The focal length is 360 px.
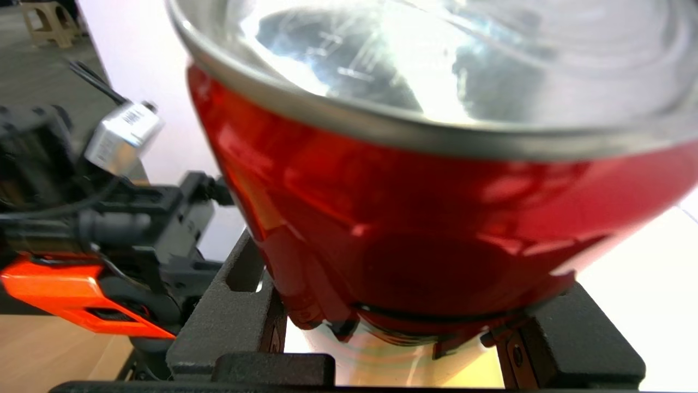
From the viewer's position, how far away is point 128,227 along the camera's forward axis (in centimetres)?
26.3

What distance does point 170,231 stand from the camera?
0.273m

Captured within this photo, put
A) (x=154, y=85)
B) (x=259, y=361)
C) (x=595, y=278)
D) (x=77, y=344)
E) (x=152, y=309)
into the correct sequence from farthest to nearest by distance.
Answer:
(x=77, y=344), (x=154, y=85), (x=595, y=278), (x=152, y=309), (x=259, y=361)

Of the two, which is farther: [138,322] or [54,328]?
[54,328]

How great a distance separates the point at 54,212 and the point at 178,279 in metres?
0.106

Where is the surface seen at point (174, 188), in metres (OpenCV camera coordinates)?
(-0.150, -0.009, 0.299)

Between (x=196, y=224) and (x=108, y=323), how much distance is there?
0.432ft

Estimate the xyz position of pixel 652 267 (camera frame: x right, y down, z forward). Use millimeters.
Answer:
(362, 83, 422)

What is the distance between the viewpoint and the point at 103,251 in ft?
0.875

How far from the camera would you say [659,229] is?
0.475 metres

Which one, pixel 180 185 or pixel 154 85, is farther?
pixel 154 85

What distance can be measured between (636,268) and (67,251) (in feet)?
1.913

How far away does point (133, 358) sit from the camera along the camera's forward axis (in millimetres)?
420

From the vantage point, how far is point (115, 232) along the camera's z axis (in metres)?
0.262

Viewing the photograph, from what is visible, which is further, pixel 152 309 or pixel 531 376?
pixel 152 309

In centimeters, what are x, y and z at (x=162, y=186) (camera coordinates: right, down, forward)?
(-15.8, -1.0, 29.4)

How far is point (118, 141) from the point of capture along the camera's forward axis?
0.249 meters

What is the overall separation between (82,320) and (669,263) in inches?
25.36

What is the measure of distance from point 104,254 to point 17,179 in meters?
0.075

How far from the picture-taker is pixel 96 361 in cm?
107.7

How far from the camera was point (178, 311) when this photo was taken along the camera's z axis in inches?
12.49

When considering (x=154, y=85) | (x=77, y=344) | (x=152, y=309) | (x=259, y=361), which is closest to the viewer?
(x=259, y=361)

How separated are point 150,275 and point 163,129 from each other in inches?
13.35
